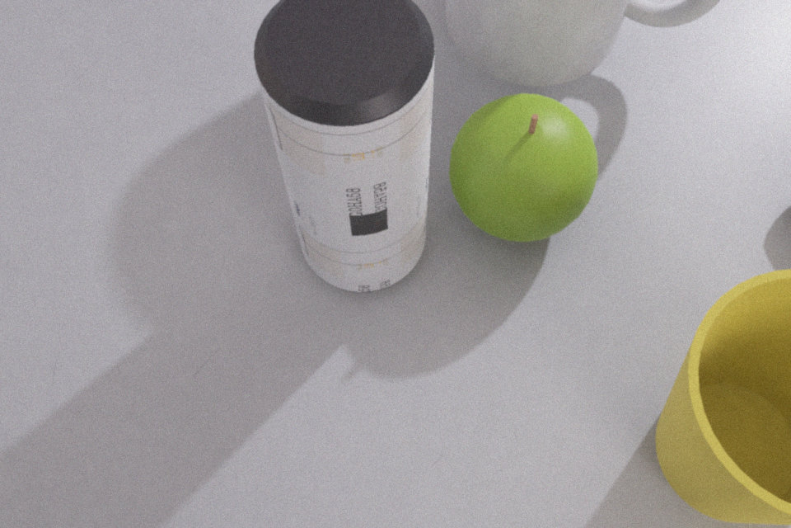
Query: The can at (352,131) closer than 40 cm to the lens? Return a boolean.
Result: true
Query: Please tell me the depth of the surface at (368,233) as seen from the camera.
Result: about 31.0 cm
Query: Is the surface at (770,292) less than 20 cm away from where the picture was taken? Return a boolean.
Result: false
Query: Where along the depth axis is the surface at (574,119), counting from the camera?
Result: about 34.0 cm
